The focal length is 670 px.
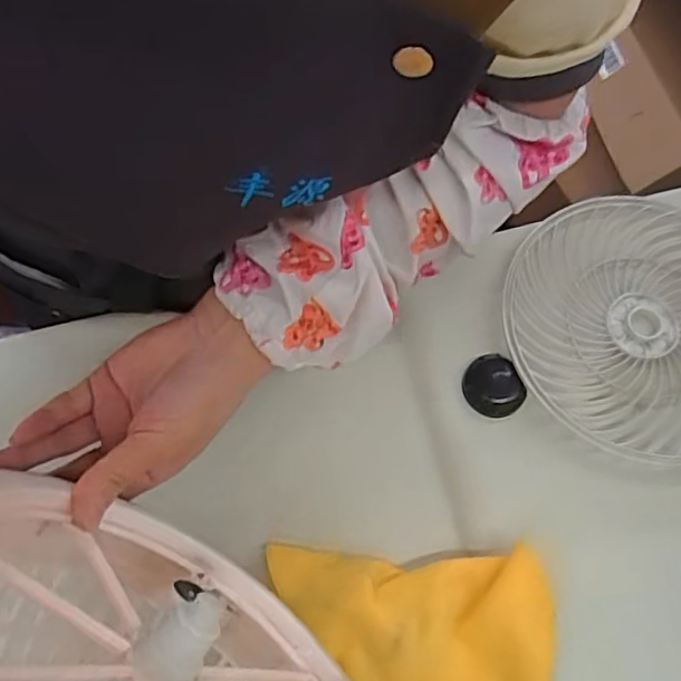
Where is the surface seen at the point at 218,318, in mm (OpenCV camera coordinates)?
(-62, -11, 336)

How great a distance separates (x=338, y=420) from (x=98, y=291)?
0.567 ft

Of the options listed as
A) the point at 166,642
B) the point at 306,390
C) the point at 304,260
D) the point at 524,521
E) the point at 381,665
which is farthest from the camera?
the point at 306,390

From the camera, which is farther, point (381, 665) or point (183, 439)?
point (381, 665)

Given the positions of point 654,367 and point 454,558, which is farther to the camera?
point 654,367

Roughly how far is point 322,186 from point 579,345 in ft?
0.84

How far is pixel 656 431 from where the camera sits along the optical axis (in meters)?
0.41

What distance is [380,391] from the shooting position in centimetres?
43.5

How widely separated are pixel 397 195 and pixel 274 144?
0.10 metres

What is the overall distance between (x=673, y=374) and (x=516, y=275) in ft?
0.38

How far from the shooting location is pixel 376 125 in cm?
21.8

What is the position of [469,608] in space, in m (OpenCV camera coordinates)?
(0.072, 0.149, 0.370)

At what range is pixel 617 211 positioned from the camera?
0.46m

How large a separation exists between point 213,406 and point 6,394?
21.7 cm

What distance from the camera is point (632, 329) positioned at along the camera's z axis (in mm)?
434

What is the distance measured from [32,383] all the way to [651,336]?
423 millimetres

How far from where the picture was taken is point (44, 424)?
0.34m

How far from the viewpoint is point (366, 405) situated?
0.44m

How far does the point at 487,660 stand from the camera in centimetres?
36.3

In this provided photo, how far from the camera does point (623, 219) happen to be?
0.46 meters

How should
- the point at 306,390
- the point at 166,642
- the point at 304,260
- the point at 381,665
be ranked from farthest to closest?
1. the point at 306,390
2. the point at 381,665
3. the point at 304,260
4. the point at 166,642

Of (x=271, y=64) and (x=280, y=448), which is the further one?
(x=280, y=448)

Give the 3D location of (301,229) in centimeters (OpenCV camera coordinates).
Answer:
(-1.8, -5.2, 30.8)
